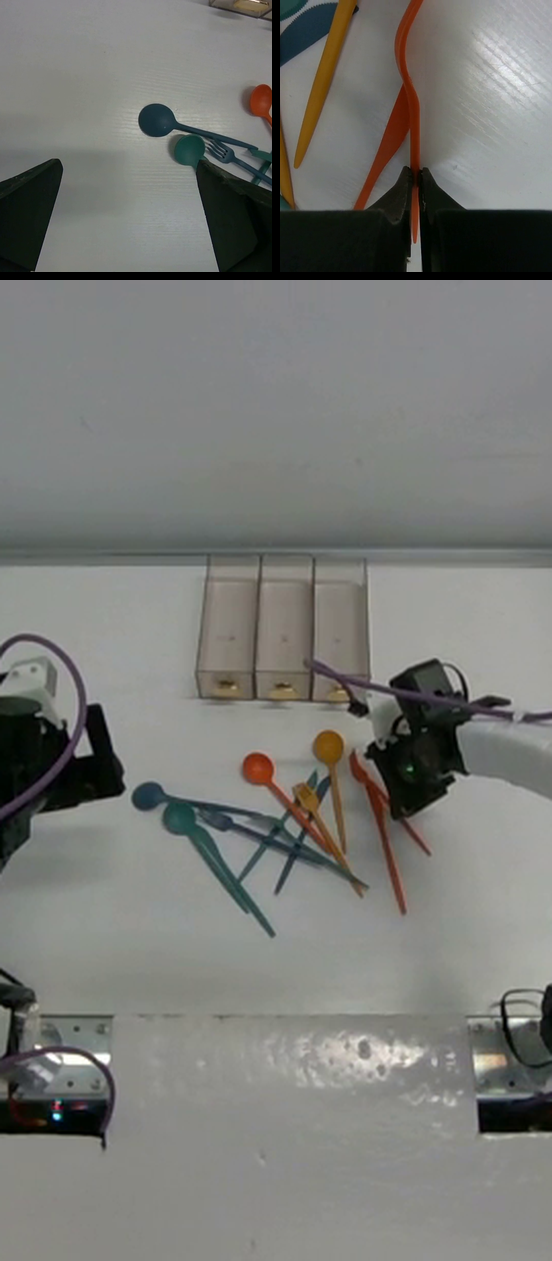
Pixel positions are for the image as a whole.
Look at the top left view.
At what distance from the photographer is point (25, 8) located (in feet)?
0.83

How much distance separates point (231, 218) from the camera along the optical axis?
96 mm

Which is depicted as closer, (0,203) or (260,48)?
(0,203)

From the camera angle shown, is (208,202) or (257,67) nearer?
(208,202)

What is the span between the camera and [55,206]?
0.26 m

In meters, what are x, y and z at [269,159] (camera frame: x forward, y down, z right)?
(0.314, 0.033, 0.189)

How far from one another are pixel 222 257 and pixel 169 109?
7.73 inches

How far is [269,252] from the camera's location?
69 millimetres

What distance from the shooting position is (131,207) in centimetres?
28.1

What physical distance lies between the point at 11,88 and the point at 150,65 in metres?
0.16

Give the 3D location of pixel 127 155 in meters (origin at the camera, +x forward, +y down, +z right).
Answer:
(0.278, 0.023, -0.010)

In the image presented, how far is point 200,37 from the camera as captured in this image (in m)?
0.29

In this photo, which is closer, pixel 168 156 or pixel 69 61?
pixel 69 61

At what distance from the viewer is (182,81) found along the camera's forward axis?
0.952 feet

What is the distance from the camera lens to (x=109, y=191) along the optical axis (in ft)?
0.90

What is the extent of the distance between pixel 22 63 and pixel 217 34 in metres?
0.25

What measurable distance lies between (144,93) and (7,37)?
6.53 inches
